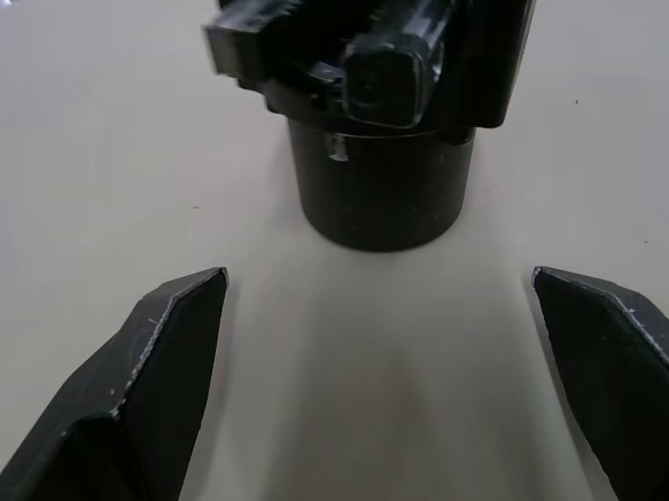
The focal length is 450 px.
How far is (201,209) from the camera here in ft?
0.462

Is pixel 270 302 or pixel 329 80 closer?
pixel 329 80

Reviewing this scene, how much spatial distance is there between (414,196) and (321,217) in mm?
27

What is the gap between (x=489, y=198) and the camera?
130mm

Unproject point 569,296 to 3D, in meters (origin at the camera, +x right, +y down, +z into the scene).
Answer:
(0.045, 0.009, 0.084)

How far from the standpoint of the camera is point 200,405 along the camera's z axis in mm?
85

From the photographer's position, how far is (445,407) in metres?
0.091

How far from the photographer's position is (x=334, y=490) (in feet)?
0.273

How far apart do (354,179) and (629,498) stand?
0.076 m

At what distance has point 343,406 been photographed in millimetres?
93

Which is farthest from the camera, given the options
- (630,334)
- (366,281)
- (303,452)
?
(366,281)

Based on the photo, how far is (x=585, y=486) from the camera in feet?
0.254

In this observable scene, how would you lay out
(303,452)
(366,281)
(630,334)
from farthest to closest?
(366,281)
(303,452)
(630,334)

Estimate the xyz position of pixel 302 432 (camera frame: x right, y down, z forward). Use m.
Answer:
(-0.007, 0.037, 0.091)

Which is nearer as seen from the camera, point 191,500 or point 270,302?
point 191,500

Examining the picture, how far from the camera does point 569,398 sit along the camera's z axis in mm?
86

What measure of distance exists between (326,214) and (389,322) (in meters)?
0.033

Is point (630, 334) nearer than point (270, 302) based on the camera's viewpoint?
Yes

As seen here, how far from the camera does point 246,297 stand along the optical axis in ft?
0.377

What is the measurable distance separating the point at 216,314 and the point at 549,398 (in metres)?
0.071

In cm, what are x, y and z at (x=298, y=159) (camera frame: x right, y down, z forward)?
(-0.9, -2.3, 11.3)

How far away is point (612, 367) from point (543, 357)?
27 mm

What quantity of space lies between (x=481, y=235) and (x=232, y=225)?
0.234 ft
